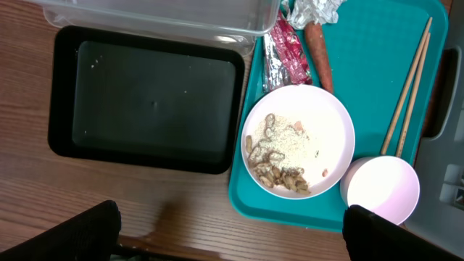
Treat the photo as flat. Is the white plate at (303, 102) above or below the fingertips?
above
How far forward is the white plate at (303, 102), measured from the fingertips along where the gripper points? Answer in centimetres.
29.3 cm
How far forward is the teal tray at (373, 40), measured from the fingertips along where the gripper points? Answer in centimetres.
34.6 cm
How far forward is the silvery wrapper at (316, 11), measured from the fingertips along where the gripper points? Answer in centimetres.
32.2 cm
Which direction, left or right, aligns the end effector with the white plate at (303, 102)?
right
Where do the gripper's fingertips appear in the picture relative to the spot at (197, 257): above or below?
above
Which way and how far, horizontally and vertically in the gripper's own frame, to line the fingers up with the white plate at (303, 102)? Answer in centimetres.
right by 11.5 cm and down by 5.4 cm
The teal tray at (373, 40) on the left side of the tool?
no
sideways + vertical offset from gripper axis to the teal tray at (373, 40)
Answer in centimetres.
right by 23.4 cm and up by 3.7 cm
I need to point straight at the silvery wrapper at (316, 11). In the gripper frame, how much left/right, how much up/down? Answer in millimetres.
right by 125 mm and up by 79 mm
